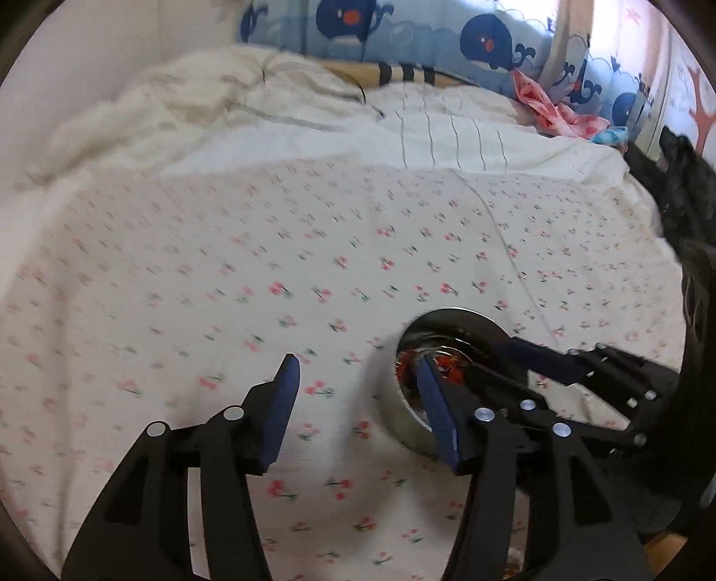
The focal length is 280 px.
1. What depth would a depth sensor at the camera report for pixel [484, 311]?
Around 24 centimeters.
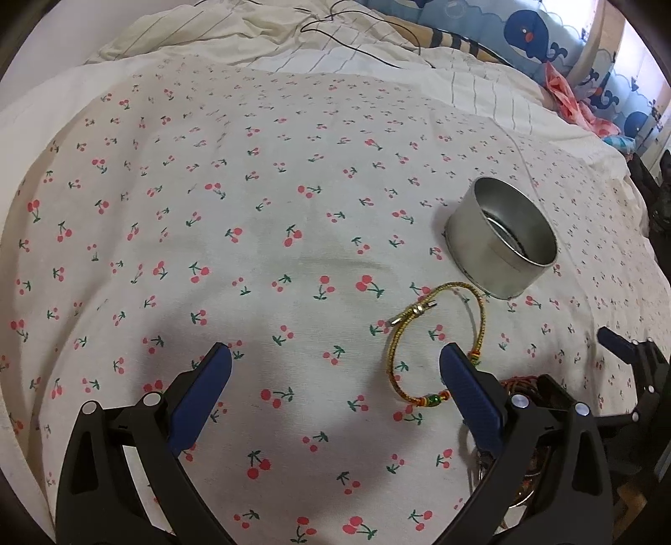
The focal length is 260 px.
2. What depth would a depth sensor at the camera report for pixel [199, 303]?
Around 15 centimeters.
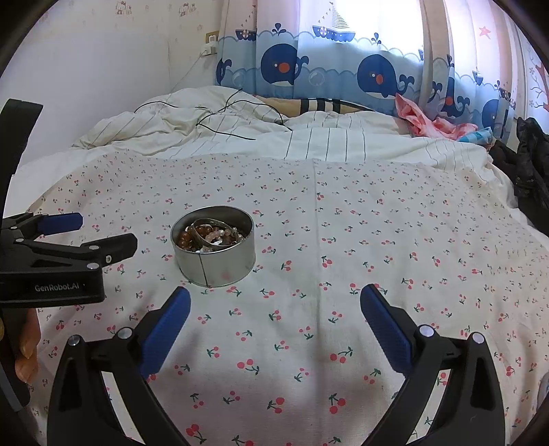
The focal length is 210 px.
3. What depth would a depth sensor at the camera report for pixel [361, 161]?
Around 48 centimeters.
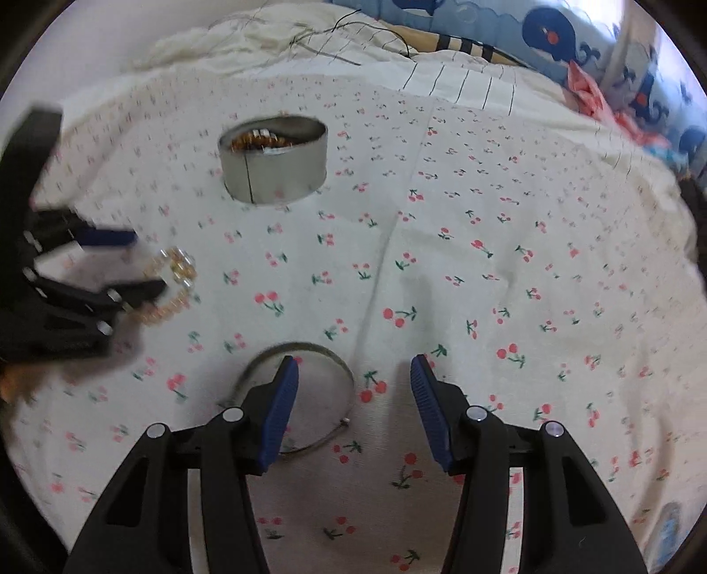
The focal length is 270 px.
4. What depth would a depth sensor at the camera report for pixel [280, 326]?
Around 15 centimeters.
